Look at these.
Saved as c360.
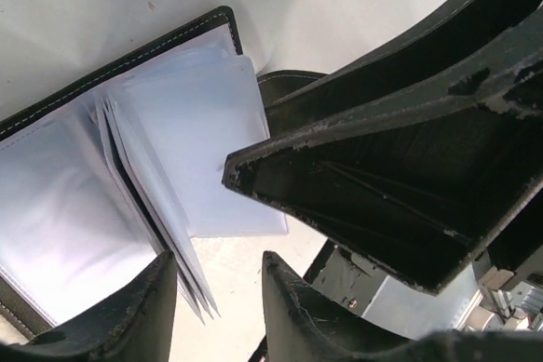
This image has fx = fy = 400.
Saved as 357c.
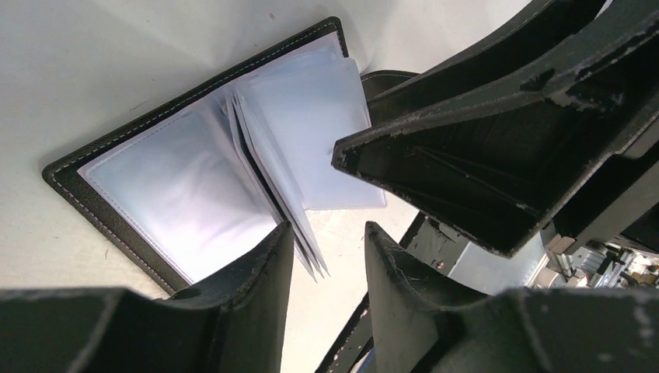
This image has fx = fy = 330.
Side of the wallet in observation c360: left.
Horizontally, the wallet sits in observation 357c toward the left.
